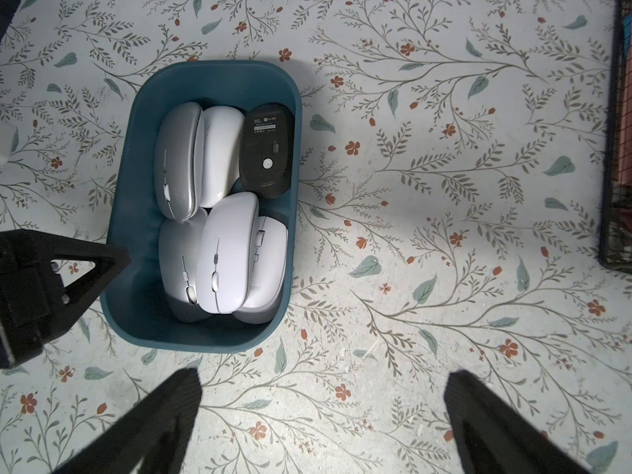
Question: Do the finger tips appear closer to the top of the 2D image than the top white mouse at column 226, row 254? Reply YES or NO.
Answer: NO.

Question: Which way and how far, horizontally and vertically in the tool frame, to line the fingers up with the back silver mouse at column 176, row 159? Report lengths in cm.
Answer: Left: 14.7 cm; up: 3.3 cm.

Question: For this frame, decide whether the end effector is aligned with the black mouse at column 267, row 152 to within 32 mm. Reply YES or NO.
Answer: NO.

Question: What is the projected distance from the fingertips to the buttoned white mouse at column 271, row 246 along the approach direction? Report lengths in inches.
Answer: 6.3 in.

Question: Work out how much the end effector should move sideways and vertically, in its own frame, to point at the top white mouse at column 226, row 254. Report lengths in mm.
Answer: Left: 90 mm; down: 32 mm.

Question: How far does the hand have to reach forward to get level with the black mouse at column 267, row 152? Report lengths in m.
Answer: 0.210 m.

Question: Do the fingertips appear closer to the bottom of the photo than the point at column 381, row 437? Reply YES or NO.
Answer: NO.

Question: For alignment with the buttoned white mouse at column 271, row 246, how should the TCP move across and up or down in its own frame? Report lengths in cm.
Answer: Left: 5.5 cm; down: 3.6 cm.

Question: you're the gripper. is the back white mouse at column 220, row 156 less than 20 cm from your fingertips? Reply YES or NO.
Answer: NO.

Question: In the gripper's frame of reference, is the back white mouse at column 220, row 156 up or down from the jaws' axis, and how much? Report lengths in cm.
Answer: Up: 3.2 cm.

